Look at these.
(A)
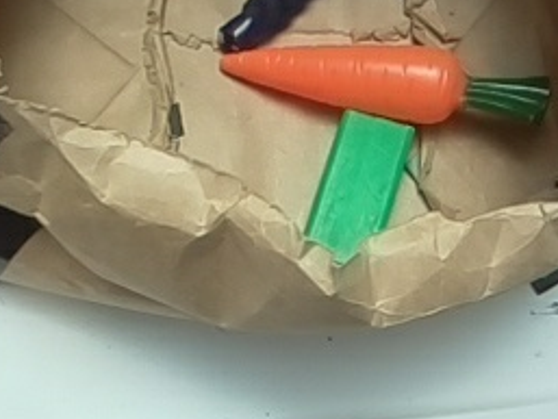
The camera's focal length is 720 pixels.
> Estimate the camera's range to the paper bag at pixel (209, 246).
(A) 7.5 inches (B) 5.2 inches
(A) 7.5 inches
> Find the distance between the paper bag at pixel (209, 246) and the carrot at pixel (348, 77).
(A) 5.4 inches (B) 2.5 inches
(A) 5.4 inches
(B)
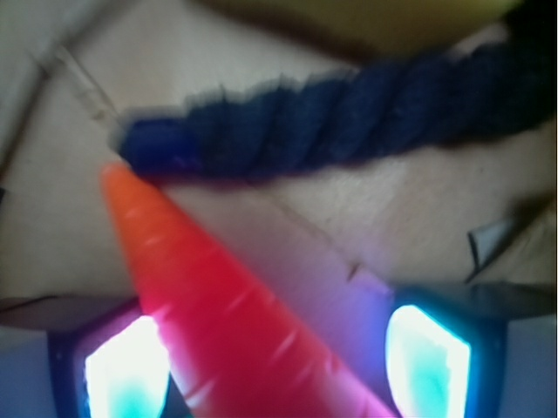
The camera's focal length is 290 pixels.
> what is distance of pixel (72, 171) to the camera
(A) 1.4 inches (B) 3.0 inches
(B) 3.0 inches
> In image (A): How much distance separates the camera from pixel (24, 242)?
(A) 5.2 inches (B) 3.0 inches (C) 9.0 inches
(C) 9.0 inches
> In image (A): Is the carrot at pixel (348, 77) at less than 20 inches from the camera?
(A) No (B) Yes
(B) Yes
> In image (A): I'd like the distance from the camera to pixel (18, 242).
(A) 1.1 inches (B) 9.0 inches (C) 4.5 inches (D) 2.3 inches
(B) 9.0 inches
